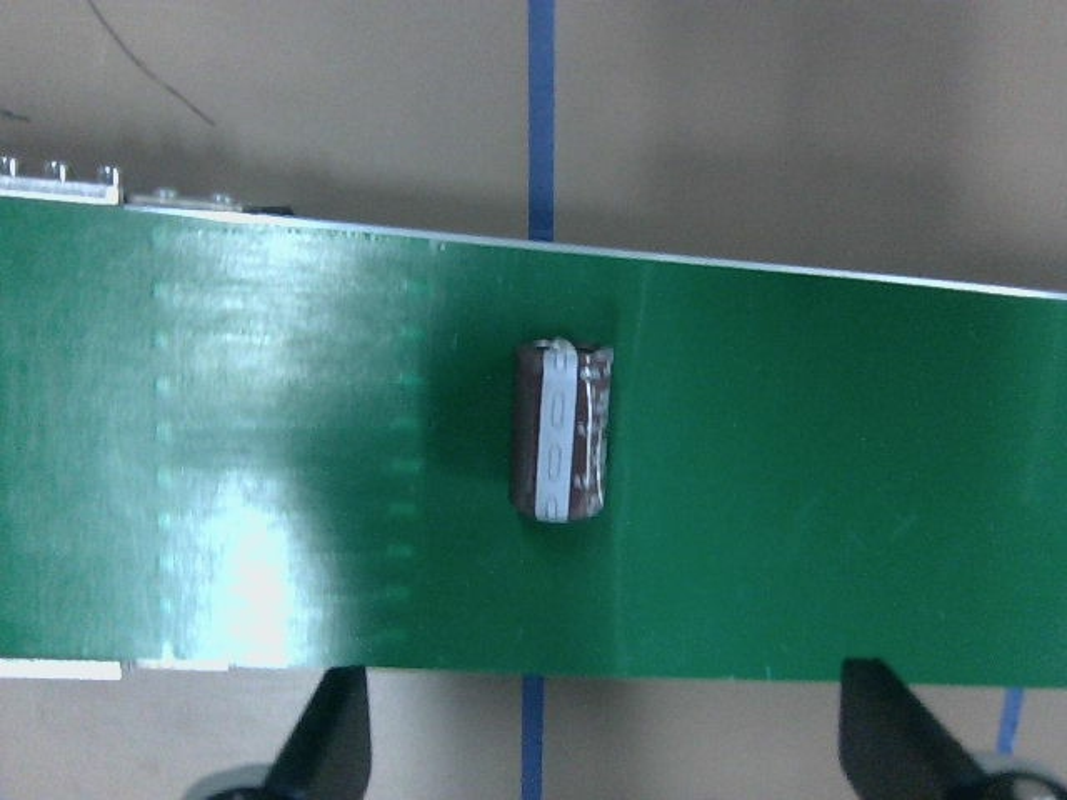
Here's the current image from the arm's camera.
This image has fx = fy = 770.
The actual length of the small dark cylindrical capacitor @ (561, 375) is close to 55 mm.
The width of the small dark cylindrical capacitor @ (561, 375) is 28 mm.
